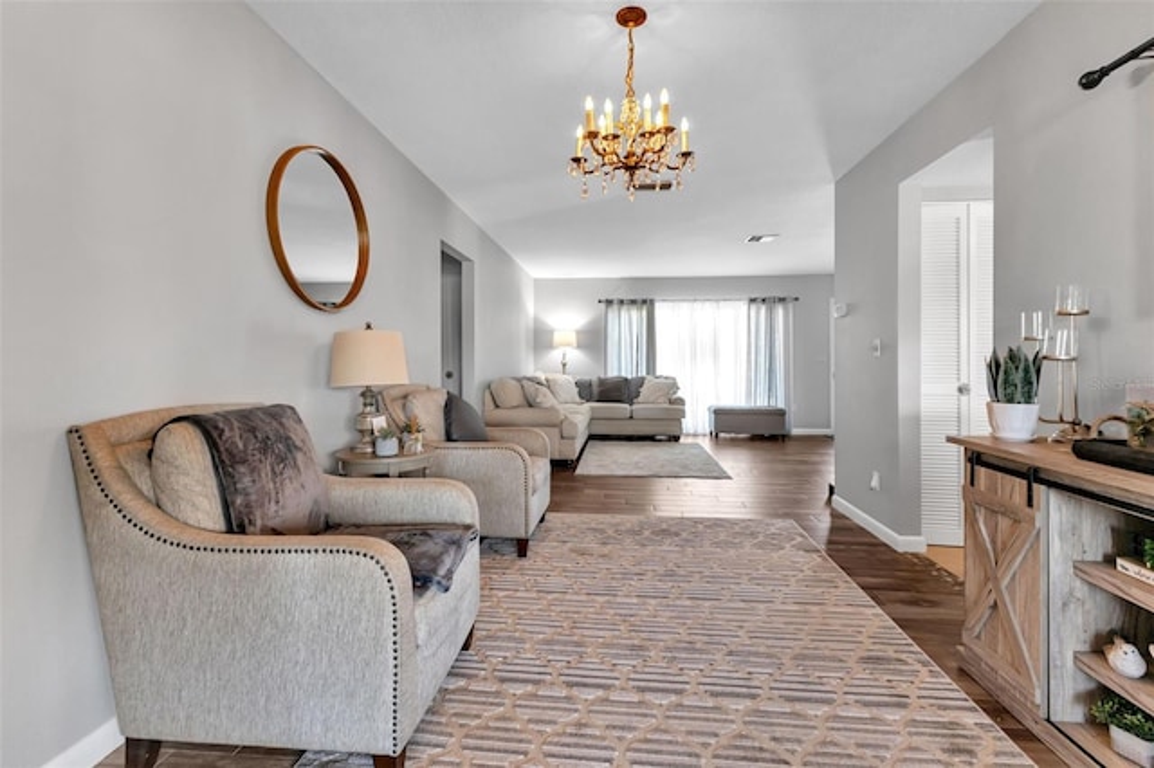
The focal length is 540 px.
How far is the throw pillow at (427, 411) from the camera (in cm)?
346.7
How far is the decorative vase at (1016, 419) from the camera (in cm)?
189.1
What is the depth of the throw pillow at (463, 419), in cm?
361.4
